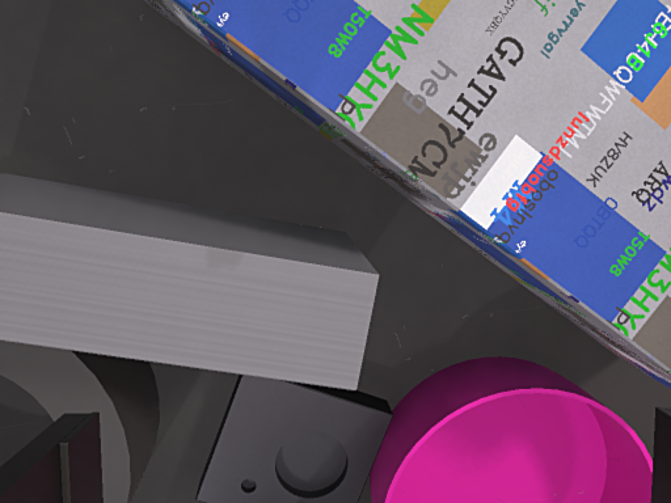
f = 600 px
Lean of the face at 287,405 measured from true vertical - 90°
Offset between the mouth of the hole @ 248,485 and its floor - 4 millimeters
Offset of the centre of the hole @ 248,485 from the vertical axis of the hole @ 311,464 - 26 millimeters
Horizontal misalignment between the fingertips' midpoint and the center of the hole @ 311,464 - 64 millimeters
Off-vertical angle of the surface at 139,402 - 0°
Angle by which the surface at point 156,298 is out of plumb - 90°
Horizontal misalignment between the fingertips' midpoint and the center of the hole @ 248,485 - 79 millimeters
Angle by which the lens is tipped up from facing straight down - 11°
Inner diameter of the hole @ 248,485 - 6 millimeters
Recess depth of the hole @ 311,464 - 5 millimeters
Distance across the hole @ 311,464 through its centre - 29 millimeters
